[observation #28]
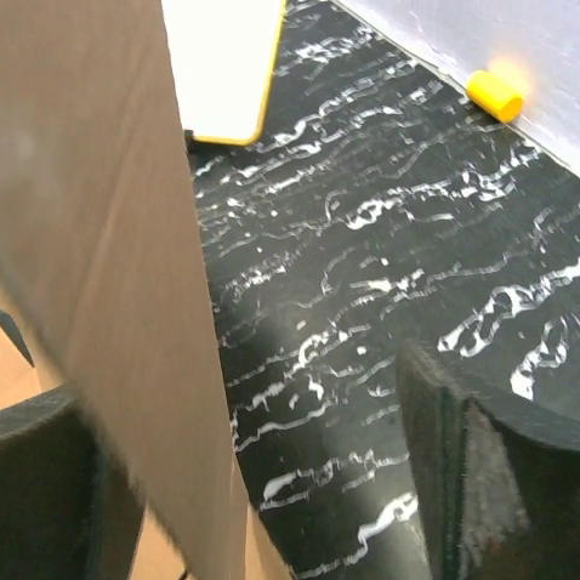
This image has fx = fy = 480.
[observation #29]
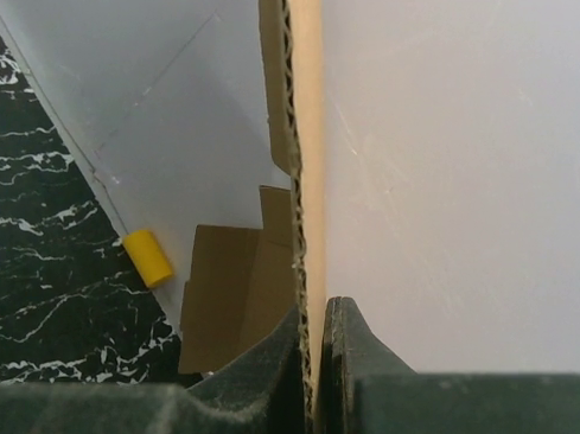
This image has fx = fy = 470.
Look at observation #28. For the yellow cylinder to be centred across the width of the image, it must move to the left.
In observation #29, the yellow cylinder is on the left.
